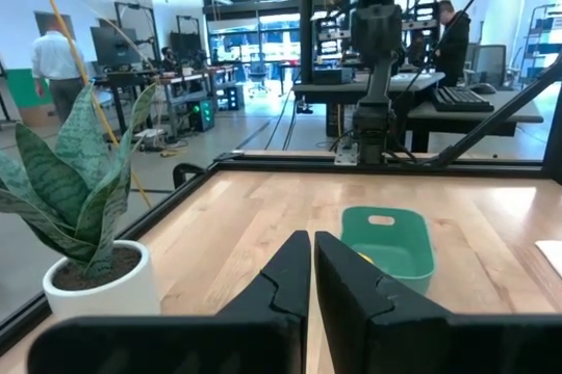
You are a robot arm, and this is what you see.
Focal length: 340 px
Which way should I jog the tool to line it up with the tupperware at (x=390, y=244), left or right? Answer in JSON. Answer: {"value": "right"}
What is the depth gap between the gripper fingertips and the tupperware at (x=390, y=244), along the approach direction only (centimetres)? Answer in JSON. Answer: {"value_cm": 30.9}
